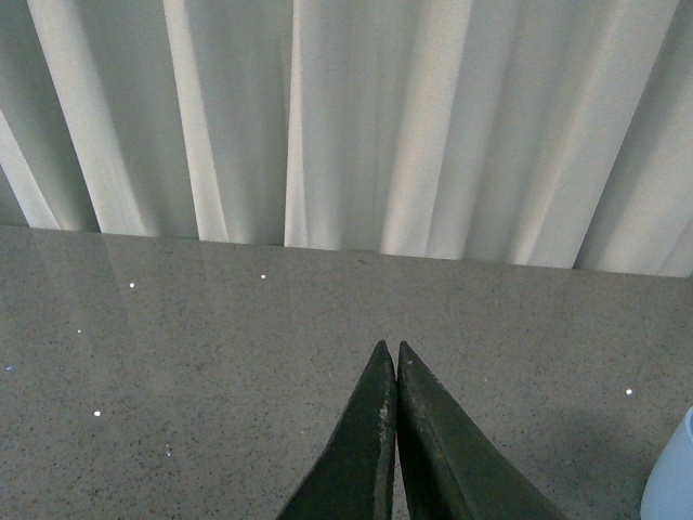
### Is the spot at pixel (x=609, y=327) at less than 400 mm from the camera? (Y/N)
N

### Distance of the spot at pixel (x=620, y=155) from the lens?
554 mm

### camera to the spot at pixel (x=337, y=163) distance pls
580 mm

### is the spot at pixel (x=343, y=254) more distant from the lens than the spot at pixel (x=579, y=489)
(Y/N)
Y

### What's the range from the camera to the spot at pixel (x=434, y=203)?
599 mm

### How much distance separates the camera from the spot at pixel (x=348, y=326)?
507 mm

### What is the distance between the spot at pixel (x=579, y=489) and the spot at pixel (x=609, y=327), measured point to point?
244 mm

